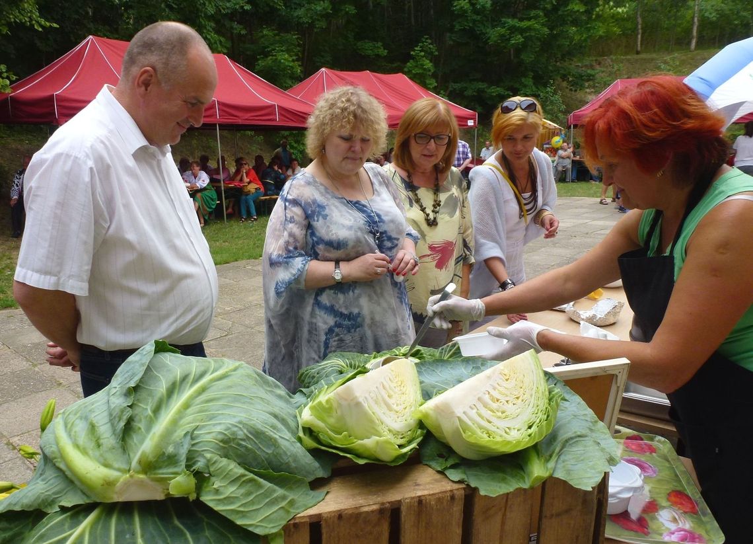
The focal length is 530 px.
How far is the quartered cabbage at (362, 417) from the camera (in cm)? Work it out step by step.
Edge pixels: (299, 428), (426, 429)
Physical size ~ 24.9 cm
Size in the image = sqrt((426 - 299)**2 + (429 - 428)**2) = 127 px
Distance from the camera = focal length * physical size / size in the image = 530 * 24.9 / 127 = 103.9 cm
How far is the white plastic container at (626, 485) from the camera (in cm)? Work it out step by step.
Edge pixels: (630, 463), (630, 517)
Physical size ~ 14.3 cm
Size in the image = 517 - 463 = 54 px
Distance from the camera = focal length * physical size / size in the image = 530 * 14.3 / 54 = 140.4 cm
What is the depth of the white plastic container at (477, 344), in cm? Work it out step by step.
Edge pixels: (458, 346), (506, 341)
Physical size ~ 18.2 cm
Size in the image = sqrt((506 - 458)**2 + (346 - 341)**2) = 48 px
Distance from the camera = focal length * physical size / size in the image = 530 * 18.2 / 48 = 201.0 cm
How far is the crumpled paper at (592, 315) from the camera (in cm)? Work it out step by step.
Edge pixels: (566, 314), (624, 304)
Physical size ~ 29.7 cm
Size in the image = sqrt((624 - 566)**2 + (314 - 304)**2) = 59 px
Distance from the camera = focal length * physical size / size in the image = 530 * 29.7 / 59 = 266.8 cm
